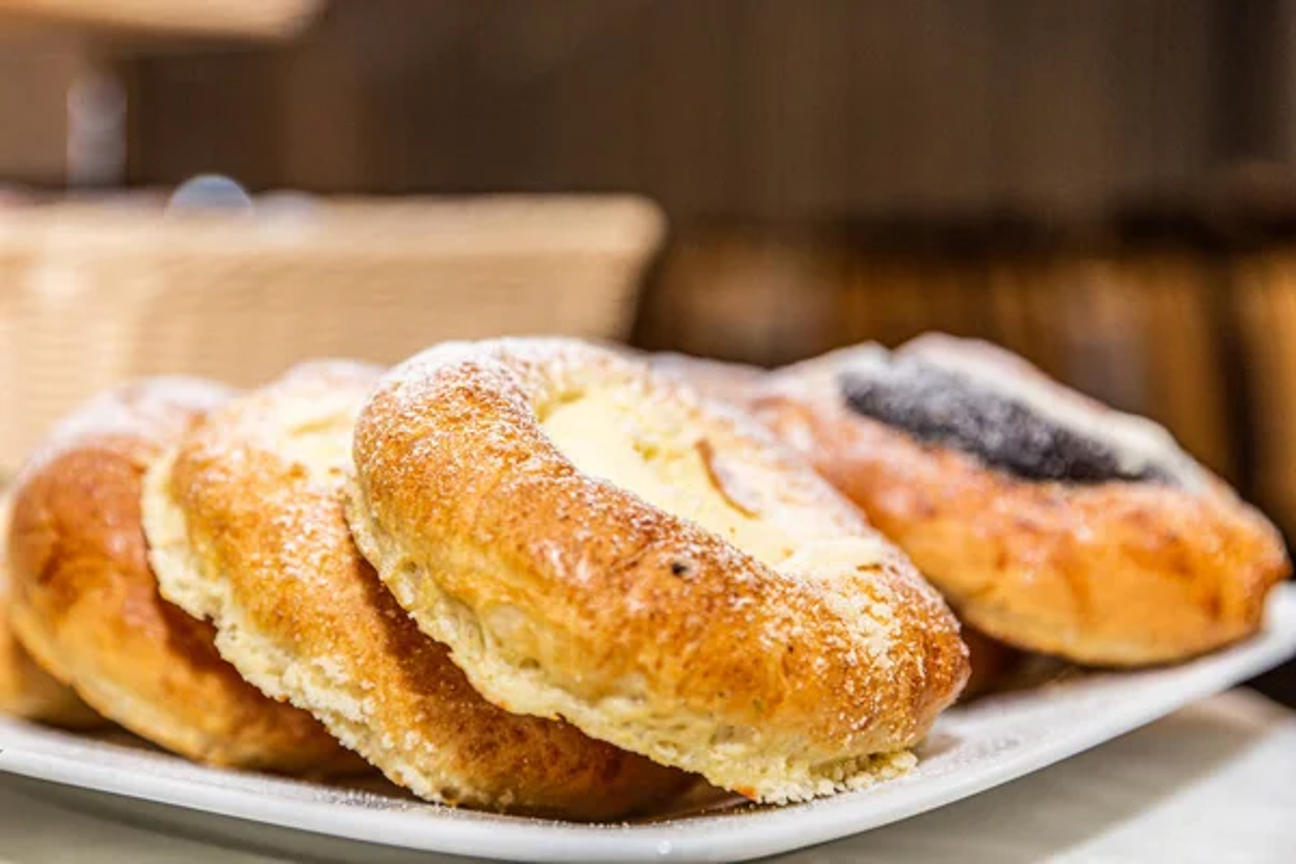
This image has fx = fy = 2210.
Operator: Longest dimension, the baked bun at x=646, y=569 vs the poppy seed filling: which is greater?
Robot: The baked bun
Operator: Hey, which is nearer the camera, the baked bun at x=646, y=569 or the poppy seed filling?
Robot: The baked bun
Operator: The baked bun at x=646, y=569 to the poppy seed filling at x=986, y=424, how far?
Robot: About 14.0cm
